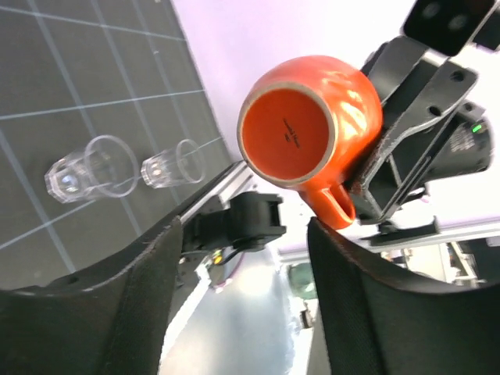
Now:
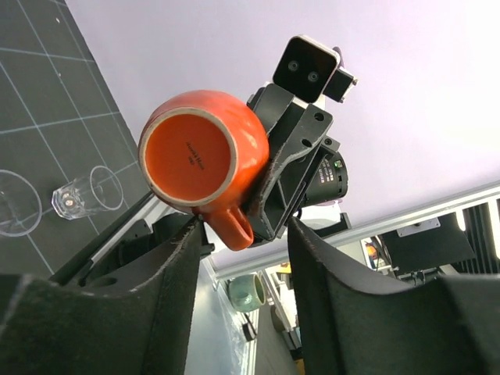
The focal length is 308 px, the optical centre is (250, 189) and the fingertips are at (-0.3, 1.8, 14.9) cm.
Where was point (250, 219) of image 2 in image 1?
[353, 198]
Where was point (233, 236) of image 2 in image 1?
[331, 215]
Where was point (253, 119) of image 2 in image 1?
[363, 88]
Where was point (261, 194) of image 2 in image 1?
[363, 177]
